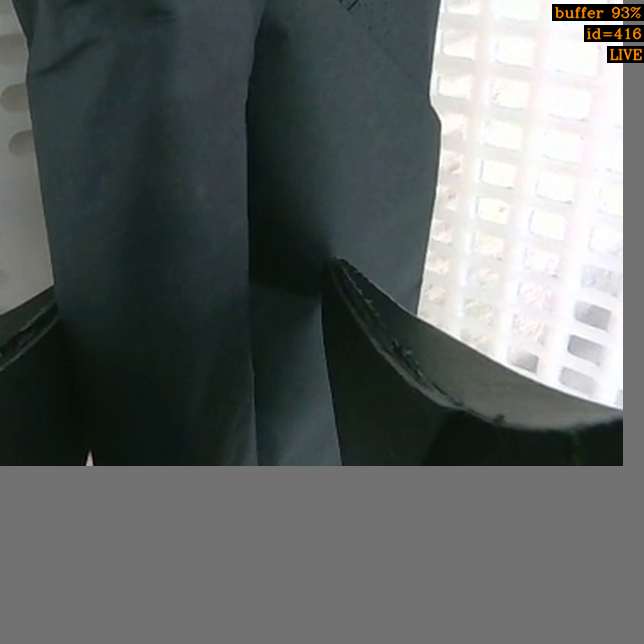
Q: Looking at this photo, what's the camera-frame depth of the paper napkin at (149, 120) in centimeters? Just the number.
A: 8.4
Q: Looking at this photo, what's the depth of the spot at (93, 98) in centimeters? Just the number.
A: 8.4
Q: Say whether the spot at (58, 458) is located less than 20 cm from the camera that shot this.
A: Yes
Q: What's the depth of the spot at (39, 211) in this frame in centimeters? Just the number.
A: 13.0
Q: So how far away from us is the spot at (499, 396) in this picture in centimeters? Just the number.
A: 7.9
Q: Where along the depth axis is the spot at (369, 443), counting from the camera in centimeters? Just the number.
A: 10.2
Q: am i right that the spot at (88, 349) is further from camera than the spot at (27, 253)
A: No
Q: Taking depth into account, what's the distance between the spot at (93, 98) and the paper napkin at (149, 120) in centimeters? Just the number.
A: 0.8
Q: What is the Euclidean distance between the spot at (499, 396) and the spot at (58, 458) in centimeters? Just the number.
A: 7.3
